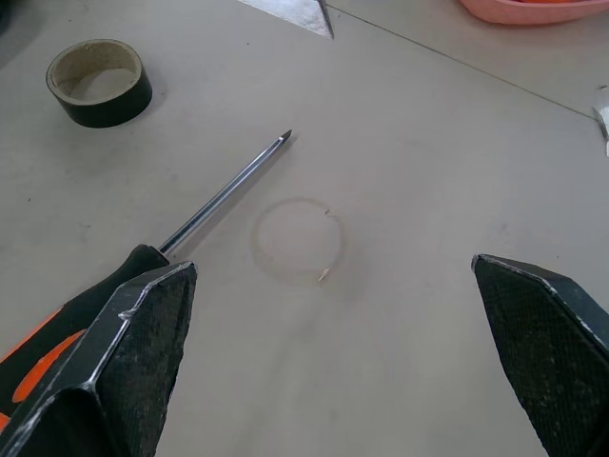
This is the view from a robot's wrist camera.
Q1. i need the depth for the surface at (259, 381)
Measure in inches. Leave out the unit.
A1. 6

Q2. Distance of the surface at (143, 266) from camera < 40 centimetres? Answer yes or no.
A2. Yes

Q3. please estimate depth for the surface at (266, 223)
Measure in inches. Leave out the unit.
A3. 7

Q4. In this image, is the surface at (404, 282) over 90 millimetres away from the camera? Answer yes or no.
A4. Yes

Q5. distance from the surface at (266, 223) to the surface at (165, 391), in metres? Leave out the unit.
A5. 0.12

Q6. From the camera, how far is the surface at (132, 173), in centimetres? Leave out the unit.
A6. 20

